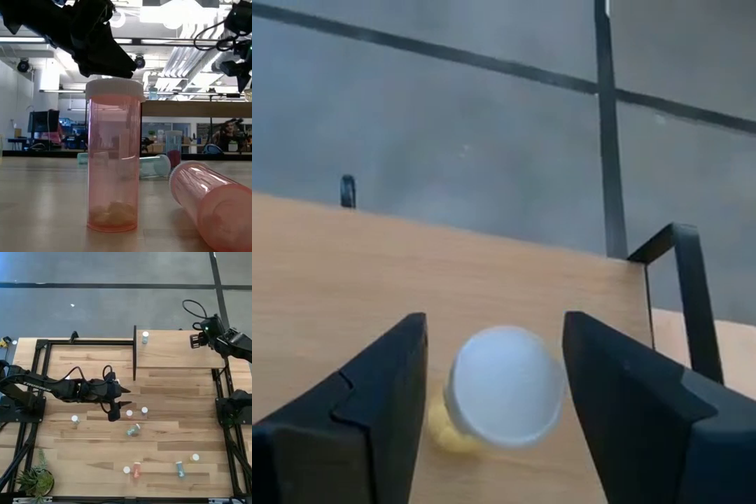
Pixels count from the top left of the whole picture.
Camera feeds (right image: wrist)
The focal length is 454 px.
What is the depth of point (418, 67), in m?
1.641
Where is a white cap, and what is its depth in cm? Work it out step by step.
Pixel: (542, 385)
Edge pixels: (487, 443), (526, 329)
Span in pixels = √((526 − 487)² + (443 − 329)²) = 120 px
Physical span ≈ 2.7 cm
Depth = focal length × physical span / span in pixels = 454 × 2.7 / 120 = 10.2 cm
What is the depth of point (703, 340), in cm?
15.3
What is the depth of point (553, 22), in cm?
191.7
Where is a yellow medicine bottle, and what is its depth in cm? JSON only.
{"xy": [503, 389], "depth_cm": 10.0}
